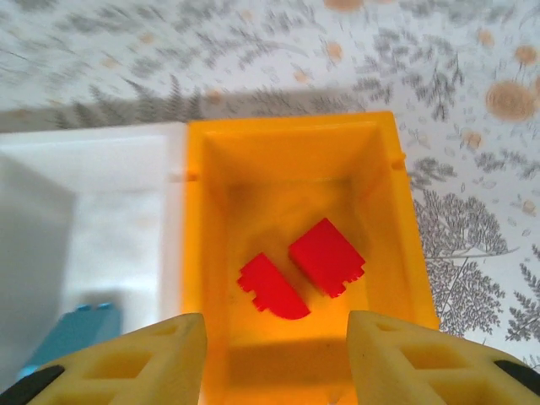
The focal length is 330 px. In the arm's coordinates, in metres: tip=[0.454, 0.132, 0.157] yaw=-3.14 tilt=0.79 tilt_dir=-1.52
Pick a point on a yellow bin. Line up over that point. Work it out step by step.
Yellow bin: at (295, 152)
Going straight down, the gripper lands at: (283, 325)
Gap right in the picture ~ 0.011 m
Gap up in the picture ~ 0.102 m
Picture right, in the arm's axes = (cos(yaw), sin(yaw)) = (cos(-3.14), sin(-3.14)) = (-1.000, -0.002)
Picture up, in the arm's axes = (-sin(yaw), cos(yaw)) = (0.002, -1.000)
Move = gap right * picture right + gap up * picture up = 0.011 * (-1.000, -0.002) + 0.102 * (0.002, -1.000) = (-0.011, -0.102) m
Goal = tip + move = (0.454, 0.132) + (-0.011, -0.102) = (0.443, 0.030) m
Length of the move = sqrt((-0.011)**2 + (-0.102)**2) = 0.103 m
Lined up to begin with (within 0.02 m)? 0.103 >= 0.02, so no
